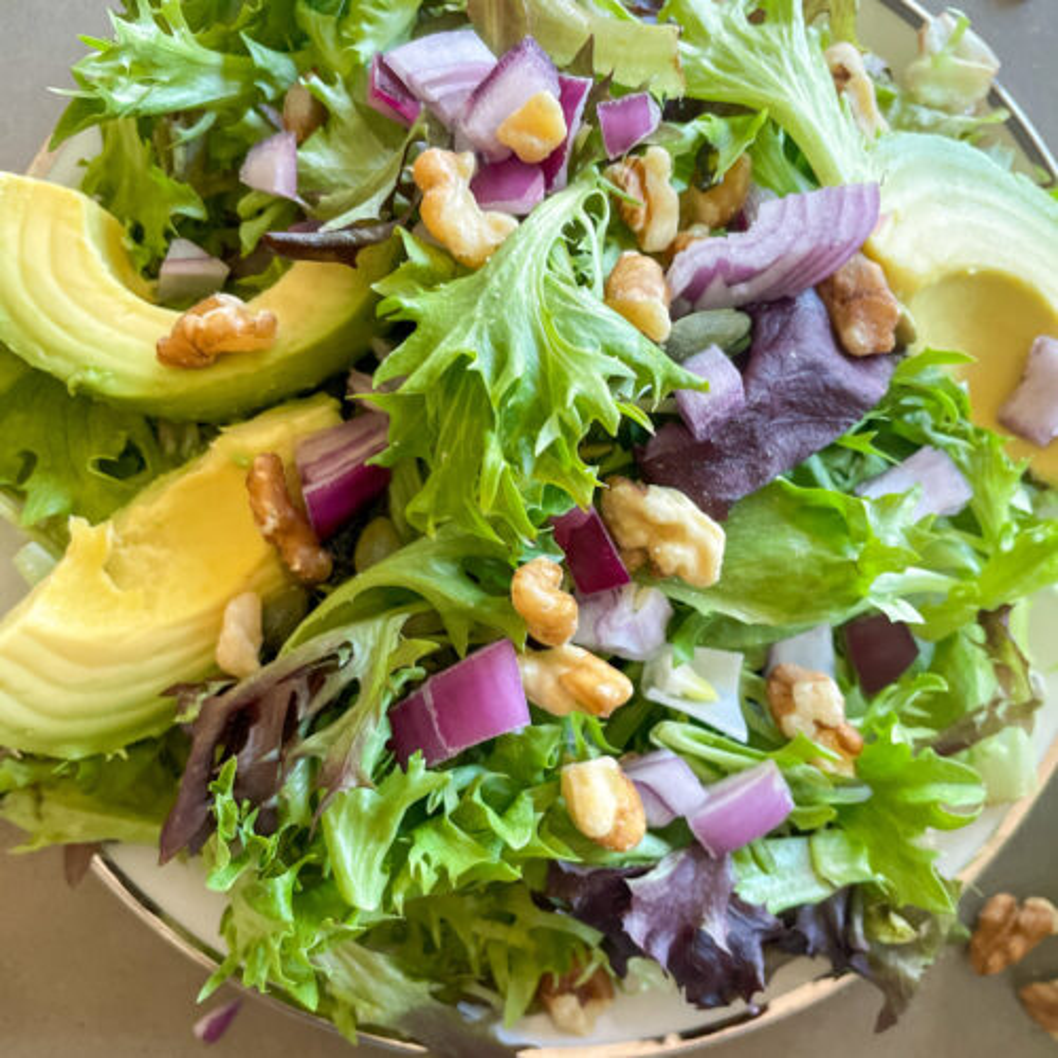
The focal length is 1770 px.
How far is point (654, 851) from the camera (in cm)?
35.3
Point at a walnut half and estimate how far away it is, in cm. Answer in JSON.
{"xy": [216, 333], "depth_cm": 34.0}
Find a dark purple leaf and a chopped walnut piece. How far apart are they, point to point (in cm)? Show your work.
Dark purple leaf: pixel (775, 409), depth ≈ 35.4 cm
Chopped walnut piece: pixel (284, 521), depth ≈ 34.9 cm
Difference in the image plane ≈ 10.0 cm
Depth difference = 35.4 - 34.9 = 0.5 cm
Straight-line distance = √(difference in the image plane² + depth difference²) = √(10.0² + 0.5²) = 10.0 cm
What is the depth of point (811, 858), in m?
0.361
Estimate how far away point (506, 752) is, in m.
0.346
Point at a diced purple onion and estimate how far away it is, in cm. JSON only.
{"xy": [775, 250], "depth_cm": 35.4}
